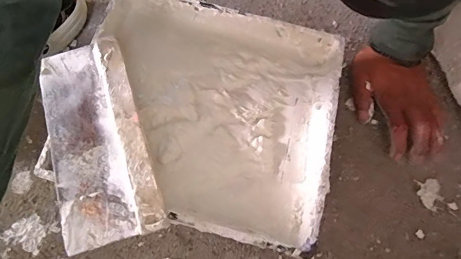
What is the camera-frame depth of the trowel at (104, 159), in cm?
43.1
